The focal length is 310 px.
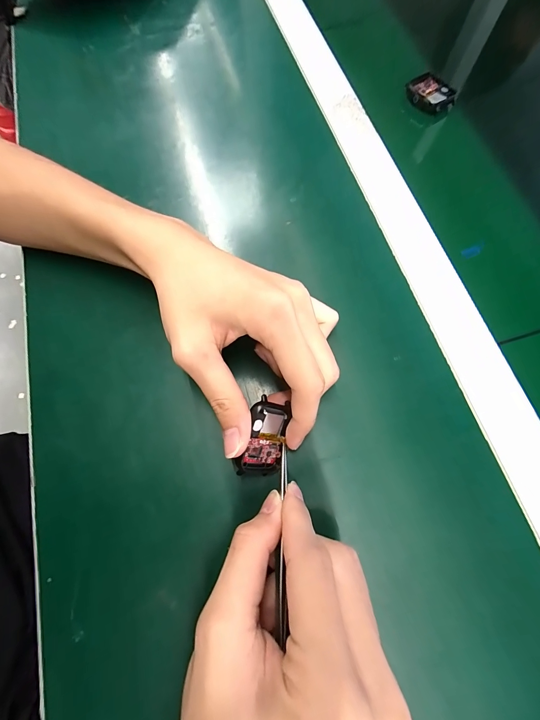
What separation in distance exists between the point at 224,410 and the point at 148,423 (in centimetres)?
6.7

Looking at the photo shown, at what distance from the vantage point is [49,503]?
7.79 inches

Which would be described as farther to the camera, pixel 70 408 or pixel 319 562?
pixel 70 408

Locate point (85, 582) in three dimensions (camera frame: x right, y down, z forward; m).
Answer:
(-0.111, 0.134, 0.184)

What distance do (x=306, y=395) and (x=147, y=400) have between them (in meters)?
0.115

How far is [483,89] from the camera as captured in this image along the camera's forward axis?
0.948 m

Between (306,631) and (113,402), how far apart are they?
0.176m

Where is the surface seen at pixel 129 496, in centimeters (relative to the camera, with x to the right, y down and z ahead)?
(-8.9, 8.6, 19.4)

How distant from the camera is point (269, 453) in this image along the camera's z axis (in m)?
0.196

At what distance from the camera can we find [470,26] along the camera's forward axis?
1.917 ft

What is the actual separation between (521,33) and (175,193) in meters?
1.155

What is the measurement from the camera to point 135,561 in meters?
0.187

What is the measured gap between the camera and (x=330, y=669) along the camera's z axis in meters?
0.108

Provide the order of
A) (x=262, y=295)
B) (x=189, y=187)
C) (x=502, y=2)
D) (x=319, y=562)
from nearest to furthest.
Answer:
(x=319, y=562)
(x=262, y=295)
(x=189, y=187)
(x=502, y=2)

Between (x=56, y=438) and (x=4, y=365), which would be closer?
(x=56, y=438)

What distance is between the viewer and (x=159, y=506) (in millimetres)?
193

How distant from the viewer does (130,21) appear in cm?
35.8

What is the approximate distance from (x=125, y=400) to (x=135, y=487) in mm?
59

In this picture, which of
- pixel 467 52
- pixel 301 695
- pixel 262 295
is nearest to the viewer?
pixel 301 695

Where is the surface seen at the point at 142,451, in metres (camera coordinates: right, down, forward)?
(-0.084, 0.061, 0.202)

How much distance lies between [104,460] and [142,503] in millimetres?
39

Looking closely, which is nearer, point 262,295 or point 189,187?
point 262,295

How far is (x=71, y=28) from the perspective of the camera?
1.213ft
